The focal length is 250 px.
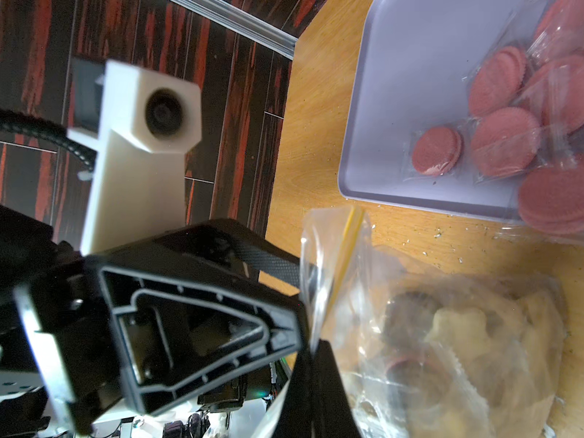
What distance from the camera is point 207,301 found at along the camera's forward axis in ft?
0.336

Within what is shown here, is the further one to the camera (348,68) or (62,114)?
(62,114)

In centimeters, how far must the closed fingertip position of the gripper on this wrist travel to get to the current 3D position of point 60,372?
9.7

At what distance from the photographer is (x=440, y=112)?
226 millimetres

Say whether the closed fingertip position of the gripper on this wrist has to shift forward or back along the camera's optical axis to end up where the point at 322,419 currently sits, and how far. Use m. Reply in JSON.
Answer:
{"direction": "back", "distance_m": 0.034}

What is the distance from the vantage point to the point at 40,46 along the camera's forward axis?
1.902 feet

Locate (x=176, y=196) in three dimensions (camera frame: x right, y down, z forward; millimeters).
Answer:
(-63, -12, 140)

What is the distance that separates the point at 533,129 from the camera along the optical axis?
0.460ft

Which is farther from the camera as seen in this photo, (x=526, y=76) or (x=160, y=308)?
(x=526, y=76)

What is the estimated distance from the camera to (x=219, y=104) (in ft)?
2.375

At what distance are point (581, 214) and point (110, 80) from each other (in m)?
0.237

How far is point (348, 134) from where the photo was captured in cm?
36.3

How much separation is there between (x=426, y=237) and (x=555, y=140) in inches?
4.59

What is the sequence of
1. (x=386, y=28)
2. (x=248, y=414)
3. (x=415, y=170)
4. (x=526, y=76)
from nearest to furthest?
(x=526, y=76) → (x=415, y=170) → (x=386, y=28) → (x=248, y=414)

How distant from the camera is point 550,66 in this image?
5.50 inches

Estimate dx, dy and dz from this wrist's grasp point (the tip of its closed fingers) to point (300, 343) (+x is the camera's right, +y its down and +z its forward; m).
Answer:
(-0.003, -0.007, -0.004)

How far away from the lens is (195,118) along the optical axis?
0.129m

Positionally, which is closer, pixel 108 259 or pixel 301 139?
pixel 108 259

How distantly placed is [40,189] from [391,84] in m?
0.778

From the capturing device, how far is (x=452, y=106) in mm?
216

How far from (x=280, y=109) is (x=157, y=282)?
77.1 cm

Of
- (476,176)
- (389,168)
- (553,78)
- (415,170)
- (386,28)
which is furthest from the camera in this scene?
(386,28)

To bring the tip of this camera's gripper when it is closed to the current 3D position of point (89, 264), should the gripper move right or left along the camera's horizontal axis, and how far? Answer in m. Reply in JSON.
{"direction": "left", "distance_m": 0.088}

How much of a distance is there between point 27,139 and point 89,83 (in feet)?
2.312

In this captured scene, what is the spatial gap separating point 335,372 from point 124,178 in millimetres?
119

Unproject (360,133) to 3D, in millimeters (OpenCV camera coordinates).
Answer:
(99, -114, 344)

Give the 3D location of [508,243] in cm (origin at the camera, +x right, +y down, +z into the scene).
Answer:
(15.7, 1.7, 16.7)
